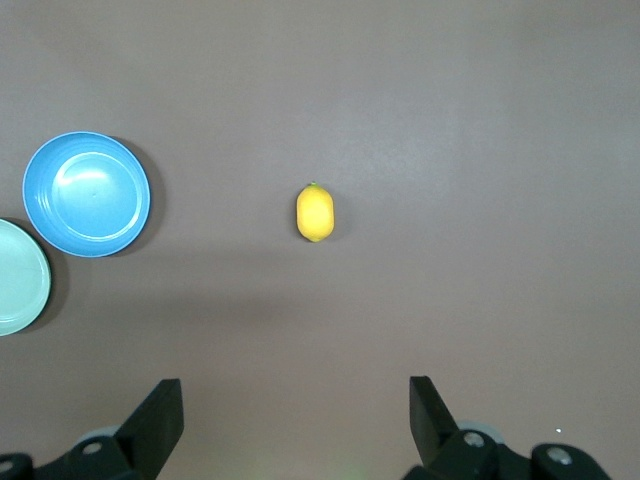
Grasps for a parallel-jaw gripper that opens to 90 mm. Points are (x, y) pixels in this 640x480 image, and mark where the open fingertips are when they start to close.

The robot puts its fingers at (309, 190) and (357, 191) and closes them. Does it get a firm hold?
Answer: No

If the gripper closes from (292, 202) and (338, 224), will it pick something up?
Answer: Yes

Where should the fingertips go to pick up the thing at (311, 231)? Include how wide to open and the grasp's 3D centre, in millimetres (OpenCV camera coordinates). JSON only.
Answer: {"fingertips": [[291, 212], [338, 212]], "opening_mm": 75, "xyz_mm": [-12, -46, 611]}

